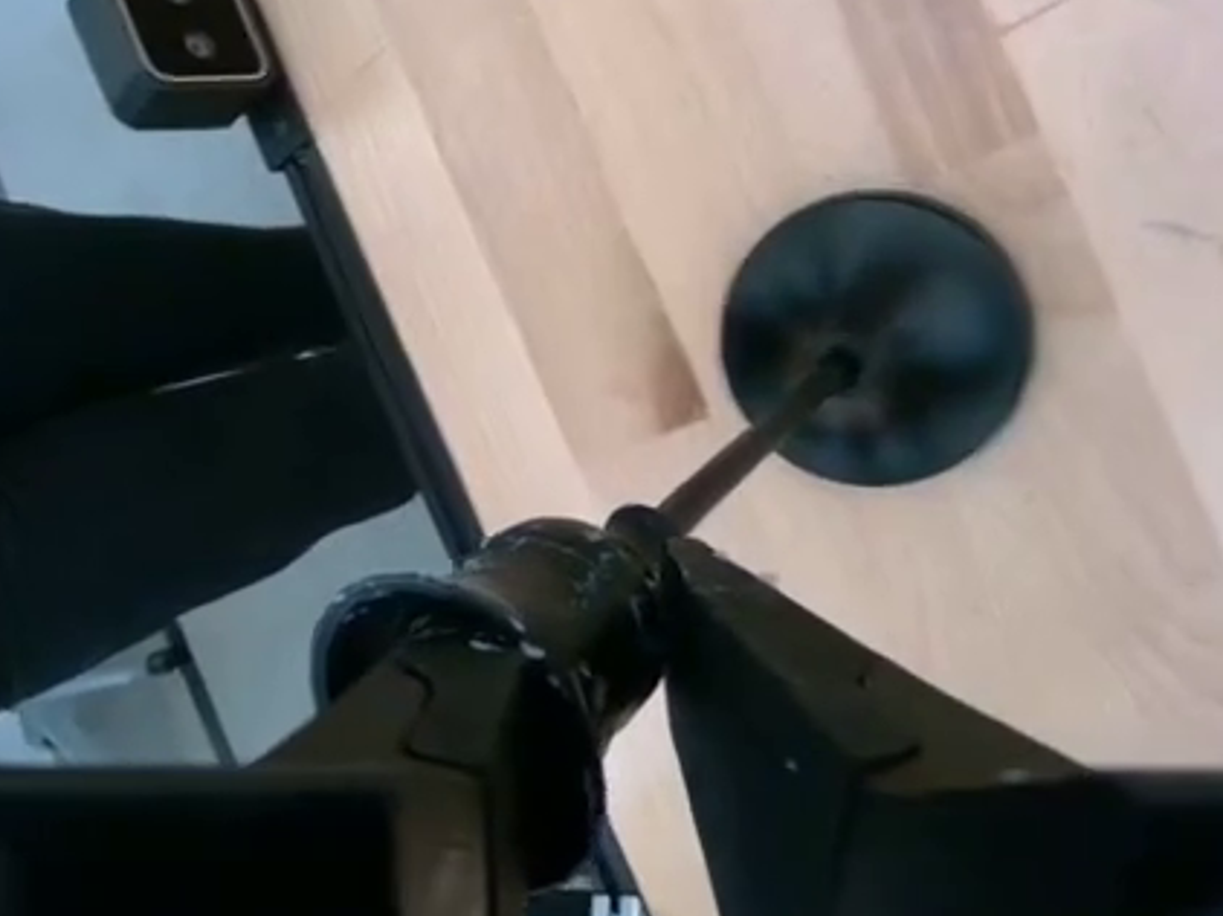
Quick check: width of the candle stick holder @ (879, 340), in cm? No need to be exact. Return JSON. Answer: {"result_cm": 7}
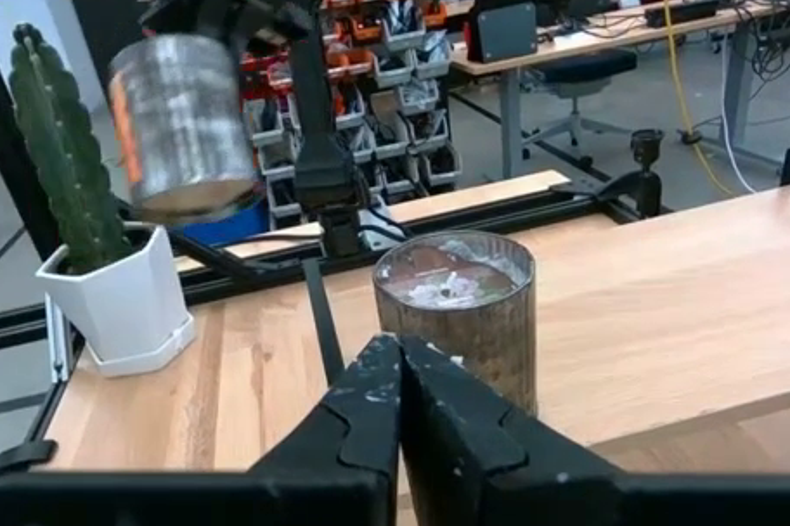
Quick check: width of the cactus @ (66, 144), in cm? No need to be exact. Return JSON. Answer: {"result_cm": 7}
